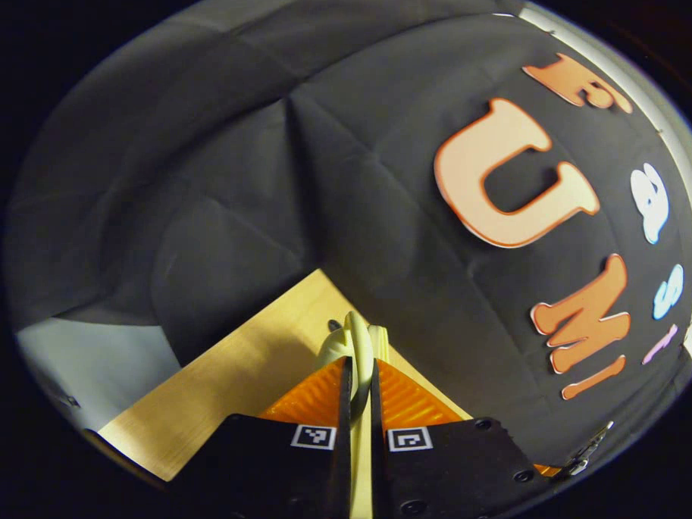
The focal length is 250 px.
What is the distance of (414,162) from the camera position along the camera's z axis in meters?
0.436

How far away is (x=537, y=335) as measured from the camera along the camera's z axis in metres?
0.475

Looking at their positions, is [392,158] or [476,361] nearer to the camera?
[392,158]

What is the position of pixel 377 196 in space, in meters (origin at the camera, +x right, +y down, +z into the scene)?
(0.064, -0.150, 0.485)

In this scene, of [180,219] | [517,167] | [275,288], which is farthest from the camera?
[275,288]

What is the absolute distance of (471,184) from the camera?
1.359 feet

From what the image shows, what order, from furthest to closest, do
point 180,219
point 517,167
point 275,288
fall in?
point 275,288
point 180,219
point 517,167

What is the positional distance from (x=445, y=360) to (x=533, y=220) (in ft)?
1.649

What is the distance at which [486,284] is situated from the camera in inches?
18.98

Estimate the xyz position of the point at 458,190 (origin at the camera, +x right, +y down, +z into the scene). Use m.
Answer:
(0.225, -0.158, 0.427)

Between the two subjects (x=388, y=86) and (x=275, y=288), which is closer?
(x=388, y=86)

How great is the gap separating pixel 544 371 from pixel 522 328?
27.1cm

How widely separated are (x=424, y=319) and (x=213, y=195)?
0.624 m

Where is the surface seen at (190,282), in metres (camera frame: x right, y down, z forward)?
(-0.430, 0.073, 0.562)

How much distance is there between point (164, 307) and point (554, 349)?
1.139m

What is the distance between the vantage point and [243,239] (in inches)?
22.77

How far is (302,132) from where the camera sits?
468 mm

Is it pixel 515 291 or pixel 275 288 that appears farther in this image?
pixel 275 288

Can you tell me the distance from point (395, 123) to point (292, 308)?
492 mm

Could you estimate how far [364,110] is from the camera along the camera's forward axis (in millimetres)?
420

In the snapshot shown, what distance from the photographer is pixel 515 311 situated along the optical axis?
1.568 ft

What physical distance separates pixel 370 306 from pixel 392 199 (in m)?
0.330

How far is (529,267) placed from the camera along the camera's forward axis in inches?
16.92
